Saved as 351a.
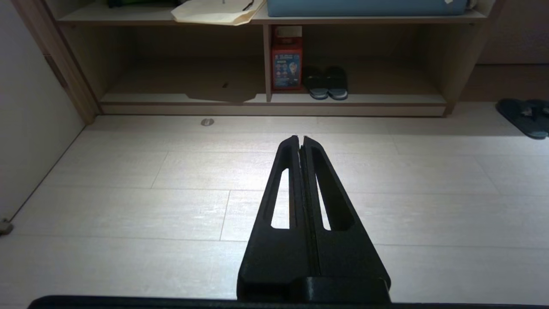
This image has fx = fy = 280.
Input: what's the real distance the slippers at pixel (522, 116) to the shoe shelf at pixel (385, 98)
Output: As the crow flies, the slippers at pixel (522, 116) to the shoe shelf at pixel (385, 98) is 23.5 in.
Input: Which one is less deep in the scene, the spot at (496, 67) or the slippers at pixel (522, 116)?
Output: Looking at the spot at (496, 67) and the slippers at pixel (522, 116), the camera sits closer to the slippers at pixel (522, 116).
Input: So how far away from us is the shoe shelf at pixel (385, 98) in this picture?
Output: From where the picture was taken, the shoe shelf at pixel (385, 98) is about 49.6 in away.
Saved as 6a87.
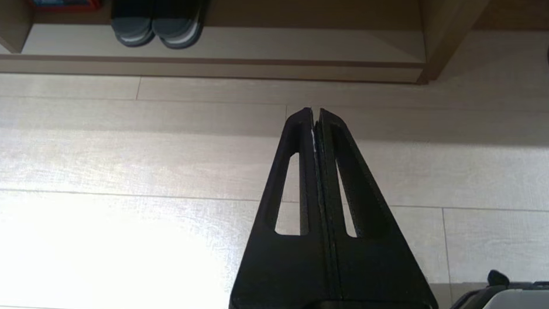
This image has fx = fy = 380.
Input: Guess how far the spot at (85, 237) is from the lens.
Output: The distance between the lens and the spot at (85, 237) is 27.1 in.
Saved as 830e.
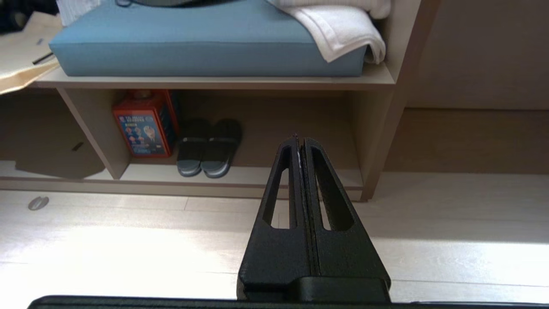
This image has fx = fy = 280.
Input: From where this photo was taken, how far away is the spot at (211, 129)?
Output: From where the picture was taken, the spot at (211, 129) is about 40.2 in away.
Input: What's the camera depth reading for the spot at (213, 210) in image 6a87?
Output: The distance from the camera to the spot at (213, 210) in image 6a87 comes out to 27.4 in.
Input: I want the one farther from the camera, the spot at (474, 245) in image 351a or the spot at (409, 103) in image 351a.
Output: Depth comparison of the spot at (474, 245) in image 351a and the spot at (409, 103) in image 351a: the farther is the spot at (409, 103) in image 351a.
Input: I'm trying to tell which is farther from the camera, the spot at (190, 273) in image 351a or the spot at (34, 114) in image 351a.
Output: When the spot at (190, 273) in image 351a and the spot at (34, 114) in image 351a are compared by camera distance, the farther is the spot at (34, 114) in image 351a.
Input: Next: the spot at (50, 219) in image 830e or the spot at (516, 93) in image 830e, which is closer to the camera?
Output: Between the spot at (50, 219) in image 830e and the spot at (516, 93) in image 830e, the one more in the foreground is the spot at (50, 219) in image 830e.
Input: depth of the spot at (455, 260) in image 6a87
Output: Along the camera's viewing axis, the spot at (455, 260) in image 6a87 is 25.6 in out.
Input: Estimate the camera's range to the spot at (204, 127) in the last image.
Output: The spot at (204, 127) in the last image appears at a camera distance of 40.4 in.
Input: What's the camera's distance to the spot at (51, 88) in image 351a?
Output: The z-distance from the camera to the spot at (51, 88) in image 351a is 42.1 in.
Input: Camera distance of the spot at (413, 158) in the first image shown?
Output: The camera sees the spot at (413, 158) in the first image shown at a depth of 42.2 in.
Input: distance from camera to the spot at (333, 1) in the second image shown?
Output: From the lens, the spot at (333, 1) in the second image shown is about 29.3 in away.
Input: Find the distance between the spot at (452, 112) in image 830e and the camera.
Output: The scene depth at the spot at (452, 112) in image 830e is 47.0 in.
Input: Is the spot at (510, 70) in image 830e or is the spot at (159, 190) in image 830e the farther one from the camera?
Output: Comparing the spot at (510, 70) in image 830e with the spot at (159, 190) in image 830e, the object at greater depth is the spot at (510, 70) in image 830e.
